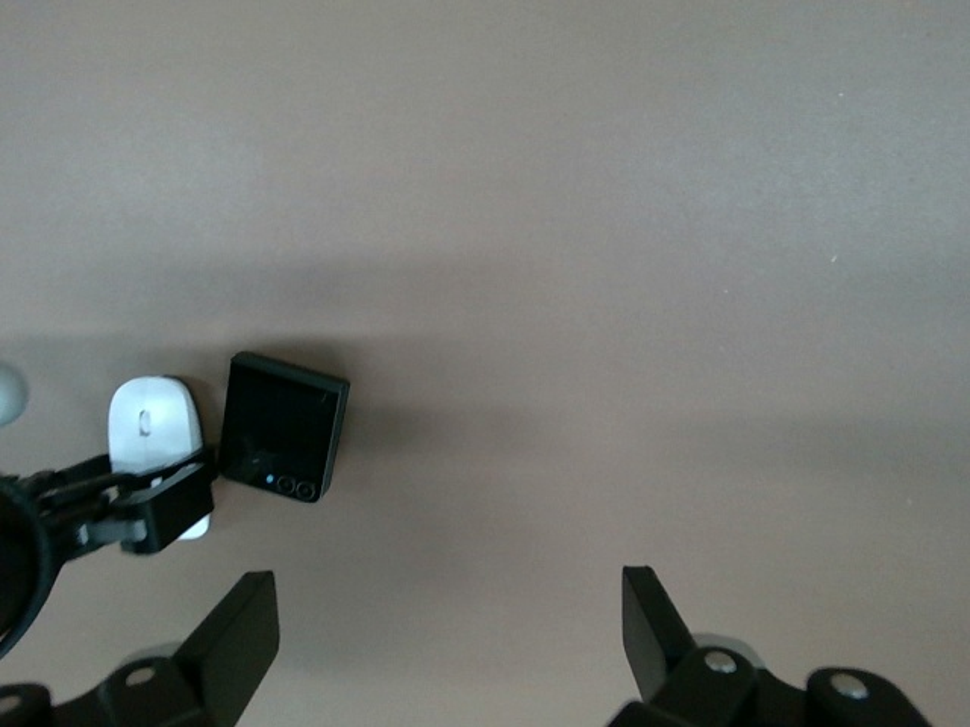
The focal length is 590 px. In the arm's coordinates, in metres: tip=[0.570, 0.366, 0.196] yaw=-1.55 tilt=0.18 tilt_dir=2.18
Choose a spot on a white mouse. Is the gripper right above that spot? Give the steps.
White mouse: at (153, 417)
Going straight down, the gripper lands at: (514, 396)
Error right in the image ≈ -0.223 m
Error up in the image ≈ -0.011 m
Image right, in the arm's axes = (cos(yaw), sin(yaw)) = (cos(-1.55), sin(-1.55)) = (0.021, -1.000)
Image up, in the arm's axes = (-sin(yaw), cos(yaw)) = (1.000, 0.021)
Move = error right × image right + error up × image up = -0.223 × (0.021, -1.000) + (-0.011) × (1.000, 0.021) = (-0.016, 0.223) m
Goal = tip + move = (0.570, 0.366) + (-0.016, 0.223) = (0.554, 0.589) m
Distance to move = √((-0.016)² + 0.223²) = 0.224 m
Lined up (within 0.02 m)? 0.224 ≥ 0.02, so no
